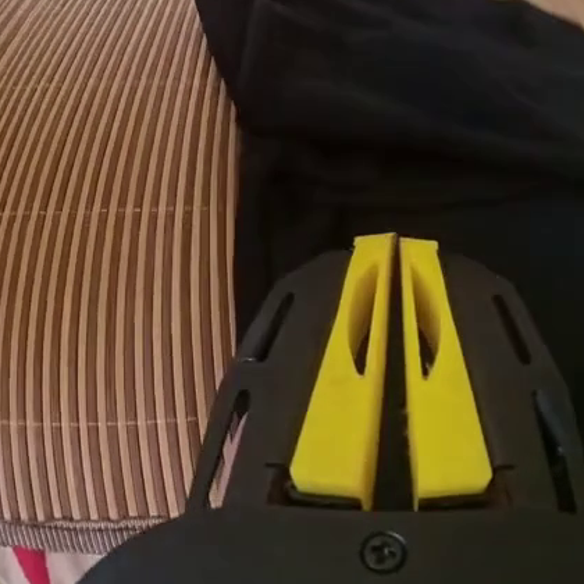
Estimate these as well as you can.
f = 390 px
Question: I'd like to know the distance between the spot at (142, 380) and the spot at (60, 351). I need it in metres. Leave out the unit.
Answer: 0.046

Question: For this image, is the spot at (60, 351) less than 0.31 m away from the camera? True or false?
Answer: True.

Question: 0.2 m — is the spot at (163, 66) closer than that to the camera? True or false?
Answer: False.

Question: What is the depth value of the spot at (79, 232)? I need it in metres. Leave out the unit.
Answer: 0.206

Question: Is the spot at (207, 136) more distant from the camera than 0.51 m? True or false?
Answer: False.

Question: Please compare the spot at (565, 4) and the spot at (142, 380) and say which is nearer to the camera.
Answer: spot at (142, 380)

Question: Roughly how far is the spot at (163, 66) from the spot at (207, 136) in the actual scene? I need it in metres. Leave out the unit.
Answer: 0.082

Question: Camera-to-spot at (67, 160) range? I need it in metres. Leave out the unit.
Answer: 0.221

